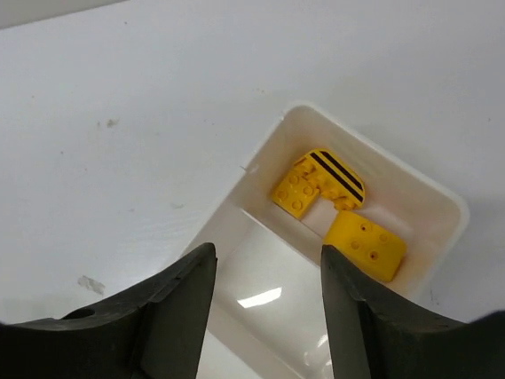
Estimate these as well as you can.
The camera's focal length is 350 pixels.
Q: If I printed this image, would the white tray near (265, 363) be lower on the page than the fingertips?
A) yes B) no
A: A
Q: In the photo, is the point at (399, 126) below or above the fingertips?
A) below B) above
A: B
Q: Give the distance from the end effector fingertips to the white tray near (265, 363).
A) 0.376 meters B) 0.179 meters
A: B
